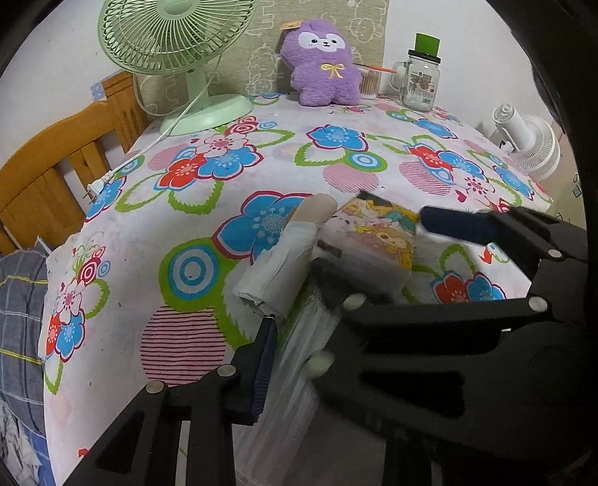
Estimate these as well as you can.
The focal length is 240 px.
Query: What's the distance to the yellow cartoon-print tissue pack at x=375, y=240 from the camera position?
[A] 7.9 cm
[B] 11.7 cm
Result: [B] 11.7 cm
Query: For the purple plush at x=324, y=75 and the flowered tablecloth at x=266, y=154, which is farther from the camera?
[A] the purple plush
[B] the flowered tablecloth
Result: [A] the purple plush
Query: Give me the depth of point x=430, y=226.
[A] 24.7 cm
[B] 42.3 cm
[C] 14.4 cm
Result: [C] 14.4 cm
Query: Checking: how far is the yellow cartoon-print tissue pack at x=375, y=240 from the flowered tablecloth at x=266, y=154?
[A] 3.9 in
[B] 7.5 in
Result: [B] 7.5 in
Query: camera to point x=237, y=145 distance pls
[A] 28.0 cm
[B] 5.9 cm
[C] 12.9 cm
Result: [A] 28.0 cm
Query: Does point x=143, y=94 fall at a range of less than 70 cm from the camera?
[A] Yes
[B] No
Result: [A] Yes
